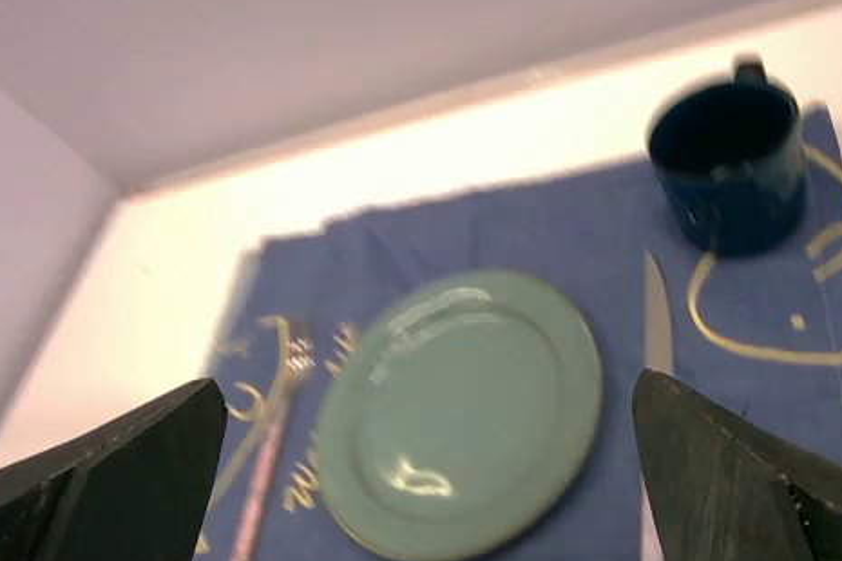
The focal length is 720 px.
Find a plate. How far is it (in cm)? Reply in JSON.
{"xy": [459, 415], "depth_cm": 49.6}
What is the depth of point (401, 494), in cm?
48.2
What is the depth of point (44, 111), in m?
0.877
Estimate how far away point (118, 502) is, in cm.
10.3
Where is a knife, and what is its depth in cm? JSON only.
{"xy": [656, 306], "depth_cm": 47.4}
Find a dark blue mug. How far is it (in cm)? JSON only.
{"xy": [757, 185], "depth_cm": 42.2}
